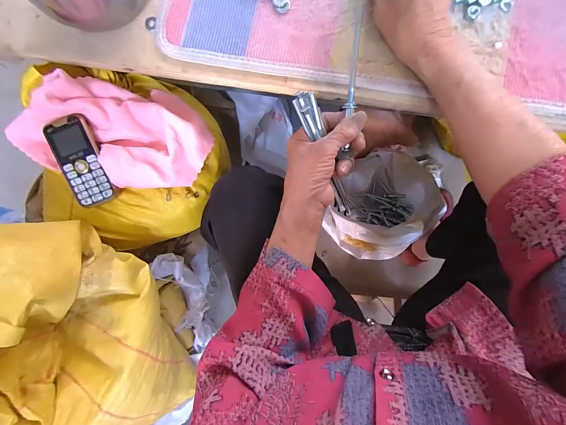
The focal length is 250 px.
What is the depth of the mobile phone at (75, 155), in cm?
36.5
